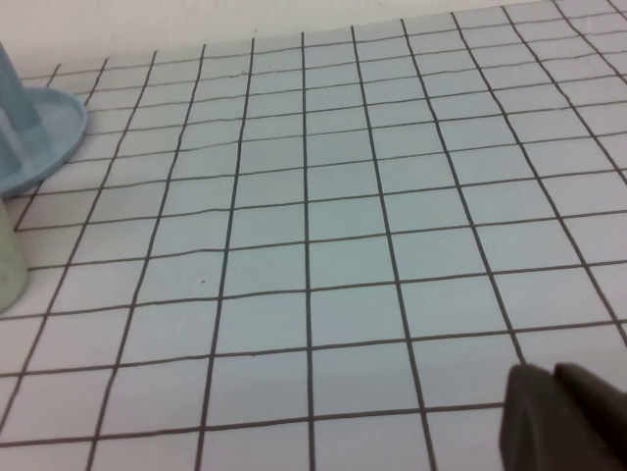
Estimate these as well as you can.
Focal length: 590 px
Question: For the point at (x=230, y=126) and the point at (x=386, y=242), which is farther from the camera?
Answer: the point at (x=230, y=126)

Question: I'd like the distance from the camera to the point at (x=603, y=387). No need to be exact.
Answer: 10 cm

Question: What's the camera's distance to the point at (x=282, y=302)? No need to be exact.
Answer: 31 cm

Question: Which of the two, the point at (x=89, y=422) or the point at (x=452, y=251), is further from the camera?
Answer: the point at (x=452, y=251)

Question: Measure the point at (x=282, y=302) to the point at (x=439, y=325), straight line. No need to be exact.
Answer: 8 cm

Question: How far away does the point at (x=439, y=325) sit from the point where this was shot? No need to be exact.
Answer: 28 cm

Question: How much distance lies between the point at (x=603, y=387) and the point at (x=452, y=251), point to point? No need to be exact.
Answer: 22 cm

